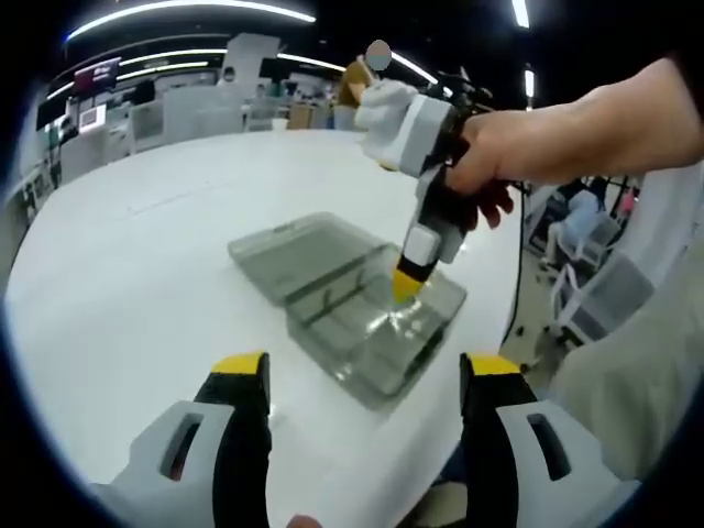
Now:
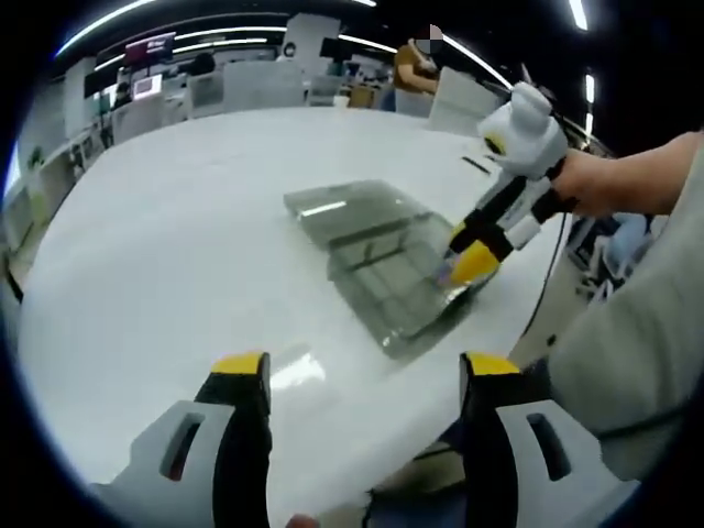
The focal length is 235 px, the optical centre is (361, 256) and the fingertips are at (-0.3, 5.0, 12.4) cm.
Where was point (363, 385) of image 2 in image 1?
[352, 444]
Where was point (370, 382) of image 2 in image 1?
[358, 439]
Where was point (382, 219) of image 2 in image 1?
[338, 261]
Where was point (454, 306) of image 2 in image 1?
[432, 343]
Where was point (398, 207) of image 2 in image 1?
[351, 243]
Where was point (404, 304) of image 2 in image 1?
[375, 350]
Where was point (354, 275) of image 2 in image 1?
[316, 328]
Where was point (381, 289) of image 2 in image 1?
[347, 339]
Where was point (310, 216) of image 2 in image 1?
[258, 265]
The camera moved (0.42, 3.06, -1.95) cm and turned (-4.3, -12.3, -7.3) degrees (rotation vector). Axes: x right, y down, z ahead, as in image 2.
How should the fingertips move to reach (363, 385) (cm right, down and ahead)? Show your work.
In image 1: (352, 444)
Lens distortion: too large to triangulate
Depth by eye ≈ 17.2 cm
Right of the camera ≈ 0.1 cm
Down from the camera ≈ 10.6 cm
Offset = (right, down, depth) − fingertips = (0.1, 10.6, 17.2) − (-0.3, 5.0, 12.4) = (0.4, 5.6, 4.8) cm
Between the fingers? no
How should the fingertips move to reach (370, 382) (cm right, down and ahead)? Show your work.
In image 1: (358, 439)
Lens distortion: too large to triangulate
Depth by eye ≈ 17.5 cm
Right of the camera ≈ 0.7 cm
Down from the camera ≈ 10.4 cm
Offset = (right, down, depth) − fingertips = (0.7, 10.4, 17.5) − (-0.3, 5.0, 12.4) = (1.0, 5.4, 5.1) cm
Between the fingers? no
